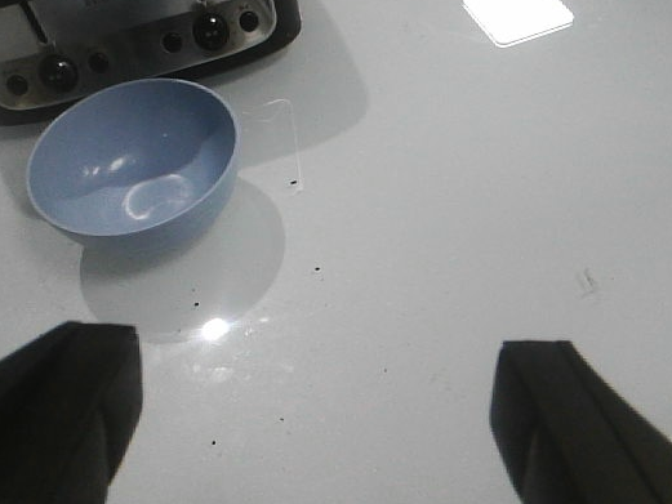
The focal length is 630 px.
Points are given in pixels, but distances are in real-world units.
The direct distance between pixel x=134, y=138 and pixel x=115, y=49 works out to 7.3 cm.
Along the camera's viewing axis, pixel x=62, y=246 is 43.2 cm out.
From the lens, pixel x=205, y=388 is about 36.2 cm away.
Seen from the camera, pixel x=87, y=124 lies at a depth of 43.2 cm.
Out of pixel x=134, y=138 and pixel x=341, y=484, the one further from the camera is pixel x=134, y=138.
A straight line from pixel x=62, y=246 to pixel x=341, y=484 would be 24.8 cm long.
